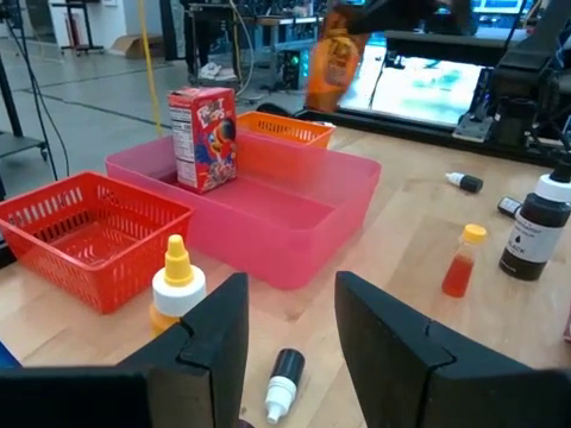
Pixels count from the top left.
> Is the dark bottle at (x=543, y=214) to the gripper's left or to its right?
right
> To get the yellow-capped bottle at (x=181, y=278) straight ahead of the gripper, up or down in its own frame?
down
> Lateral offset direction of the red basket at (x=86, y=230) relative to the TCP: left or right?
left
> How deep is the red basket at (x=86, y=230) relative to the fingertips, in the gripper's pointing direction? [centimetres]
27.9 cm
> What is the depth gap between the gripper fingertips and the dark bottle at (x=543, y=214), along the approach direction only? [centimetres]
21.0 cm
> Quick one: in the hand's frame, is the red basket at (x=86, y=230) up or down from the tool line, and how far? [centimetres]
9.5 cm down
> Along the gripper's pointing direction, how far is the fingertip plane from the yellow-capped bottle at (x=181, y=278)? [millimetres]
71 mm
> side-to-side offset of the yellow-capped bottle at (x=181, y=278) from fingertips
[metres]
0.046 m left
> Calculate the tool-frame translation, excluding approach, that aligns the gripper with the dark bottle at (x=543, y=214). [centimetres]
23.5 cm right and 5.3 cm down
